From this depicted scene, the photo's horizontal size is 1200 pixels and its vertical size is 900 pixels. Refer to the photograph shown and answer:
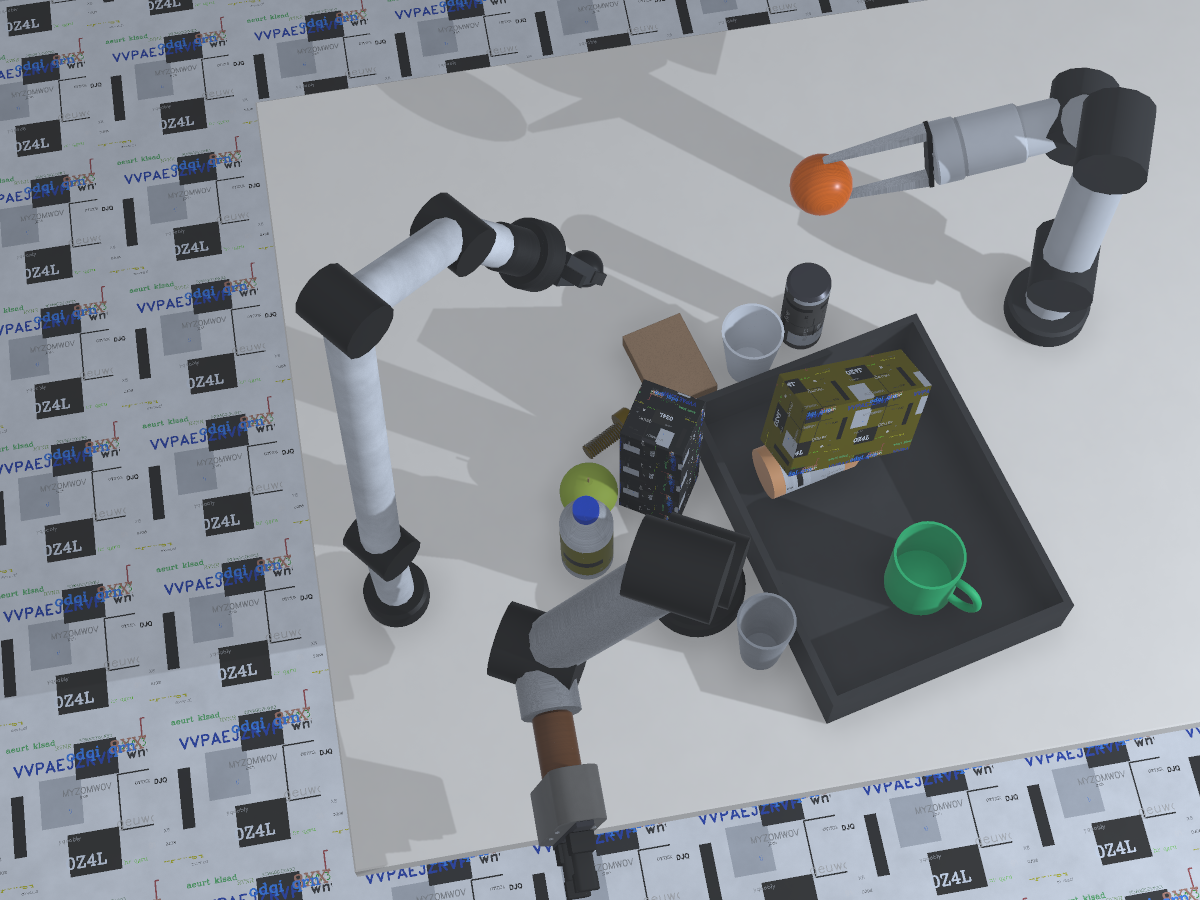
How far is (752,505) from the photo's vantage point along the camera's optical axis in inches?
93.79

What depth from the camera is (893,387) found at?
2.26 metres

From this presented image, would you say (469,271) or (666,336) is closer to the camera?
(469,271)

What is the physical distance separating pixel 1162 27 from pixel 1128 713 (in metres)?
0.94

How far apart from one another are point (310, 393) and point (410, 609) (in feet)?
1.05

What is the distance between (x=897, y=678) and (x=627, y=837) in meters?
0.90

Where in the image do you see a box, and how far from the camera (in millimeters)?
[844,412], 2237 millimeters

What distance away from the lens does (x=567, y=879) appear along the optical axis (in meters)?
2.10

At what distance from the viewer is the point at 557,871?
9.816ft

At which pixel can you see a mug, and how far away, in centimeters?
(928, 570), 234.5 centimeters

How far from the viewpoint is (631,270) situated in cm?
251.0

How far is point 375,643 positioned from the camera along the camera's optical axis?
232.1 centimetres

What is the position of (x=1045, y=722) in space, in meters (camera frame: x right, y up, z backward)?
(0.507, -0.310, -2.280)

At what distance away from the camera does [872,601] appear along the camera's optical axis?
2334 millimetres

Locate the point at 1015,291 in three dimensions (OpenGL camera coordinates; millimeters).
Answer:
(509, 194, -2456)

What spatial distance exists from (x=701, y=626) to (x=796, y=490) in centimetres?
21.7

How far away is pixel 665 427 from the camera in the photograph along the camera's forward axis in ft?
7.19

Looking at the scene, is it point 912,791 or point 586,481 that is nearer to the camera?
point 586,481
